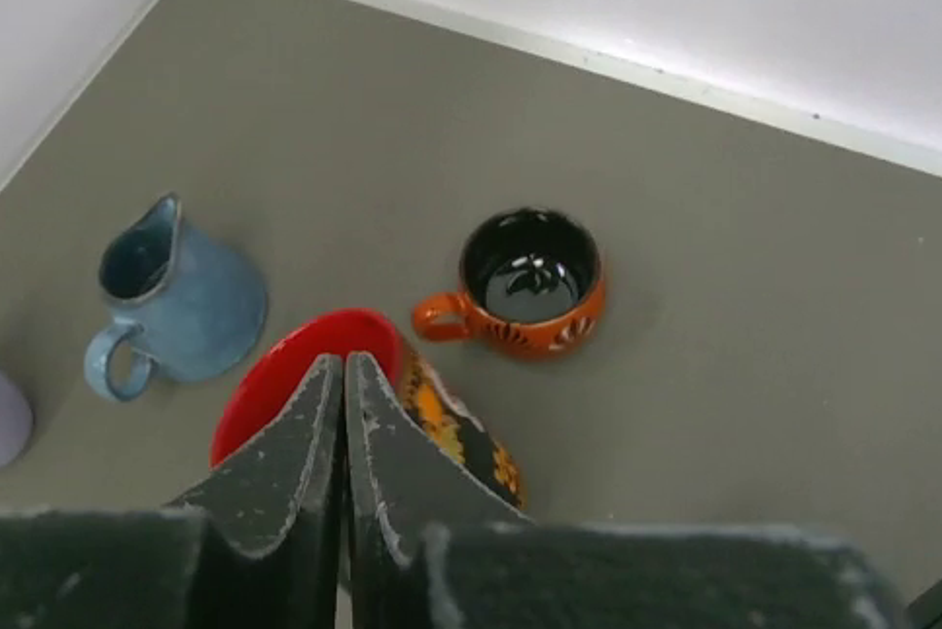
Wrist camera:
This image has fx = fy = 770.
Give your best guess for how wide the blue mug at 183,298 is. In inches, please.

4.5in or so.

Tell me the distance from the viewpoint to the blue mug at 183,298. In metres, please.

I'd estimate 0.434m.

